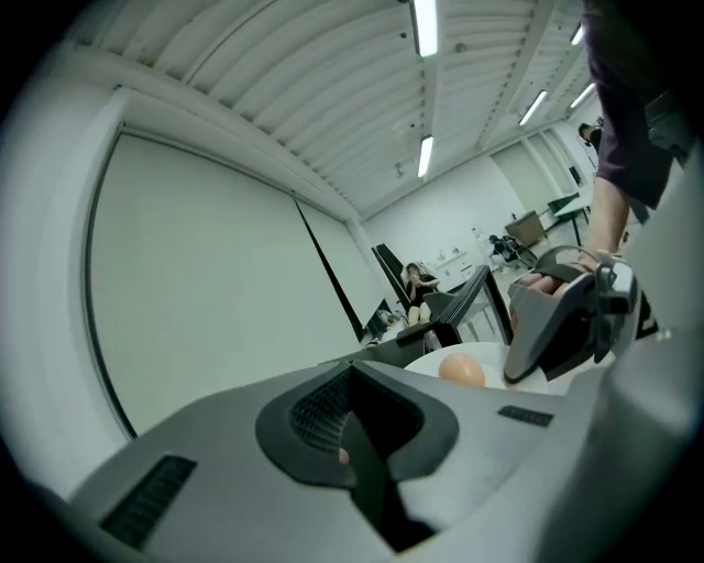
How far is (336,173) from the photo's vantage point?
96.37 inches

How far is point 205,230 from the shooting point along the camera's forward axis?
710 millimetres

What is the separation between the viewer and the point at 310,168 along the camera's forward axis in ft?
6.830

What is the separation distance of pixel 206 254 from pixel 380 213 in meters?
4.339

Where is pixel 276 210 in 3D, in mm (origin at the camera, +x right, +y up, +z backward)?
(-733, 681, -1478)

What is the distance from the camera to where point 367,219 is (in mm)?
4453

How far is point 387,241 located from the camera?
433.6cm

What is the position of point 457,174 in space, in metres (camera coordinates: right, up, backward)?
(2.893, 2.904, -3.647)

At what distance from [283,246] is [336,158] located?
174.8 centimetres

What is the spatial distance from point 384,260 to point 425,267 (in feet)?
3.600

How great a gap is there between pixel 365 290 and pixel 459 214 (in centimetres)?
338.4

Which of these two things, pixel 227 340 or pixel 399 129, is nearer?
pixel 227 340

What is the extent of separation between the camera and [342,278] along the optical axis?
78.90 inches

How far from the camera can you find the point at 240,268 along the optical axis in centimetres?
84.2

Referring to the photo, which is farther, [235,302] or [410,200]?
[410,200]

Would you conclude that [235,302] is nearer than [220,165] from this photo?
Yes

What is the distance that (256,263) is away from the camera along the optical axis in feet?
3.214
